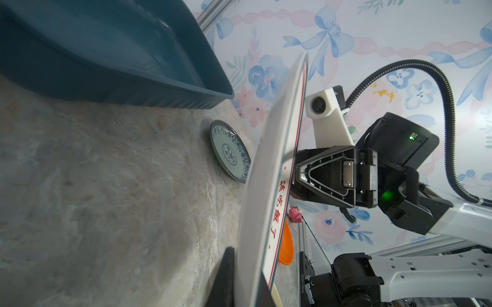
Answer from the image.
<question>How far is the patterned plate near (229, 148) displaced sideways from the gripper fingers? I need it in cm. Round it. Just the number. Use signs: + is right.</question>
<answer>-3</answer>
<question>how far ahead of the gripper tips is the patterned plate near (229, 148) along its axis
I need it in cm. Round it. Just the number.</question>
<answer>31</answer>
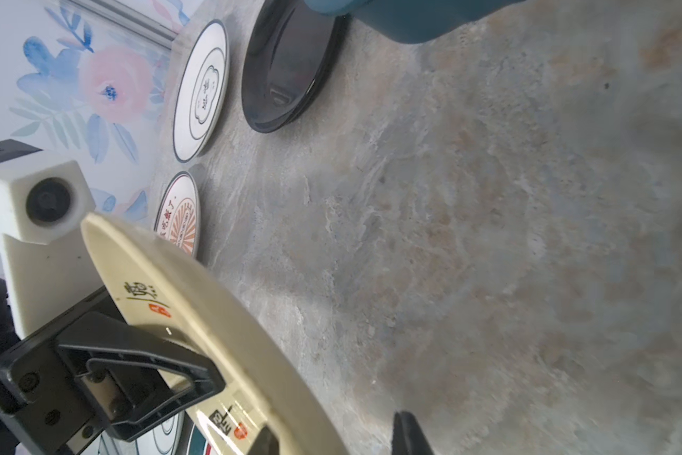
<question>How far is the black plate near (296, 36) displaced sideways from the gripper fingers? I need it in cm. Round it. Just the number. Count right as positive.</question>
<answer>-3</answer>
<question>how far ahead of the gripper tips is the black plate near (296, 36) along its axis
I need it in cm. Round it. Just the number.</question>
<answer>32</answer>
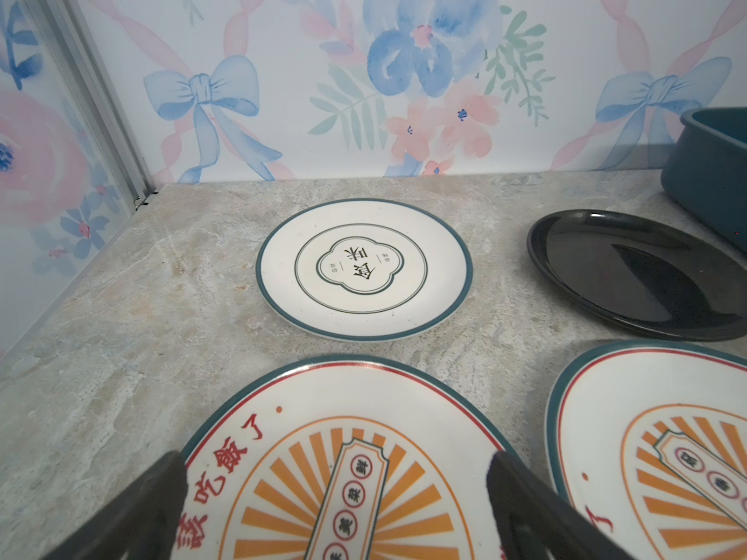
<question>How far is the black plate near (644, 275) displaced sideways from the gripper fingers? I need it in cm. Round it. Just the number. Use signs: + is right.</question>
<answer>+25</answer>
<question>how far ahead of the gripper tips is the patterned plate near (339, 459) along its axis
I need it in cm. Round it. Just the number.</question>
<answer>5</answer>
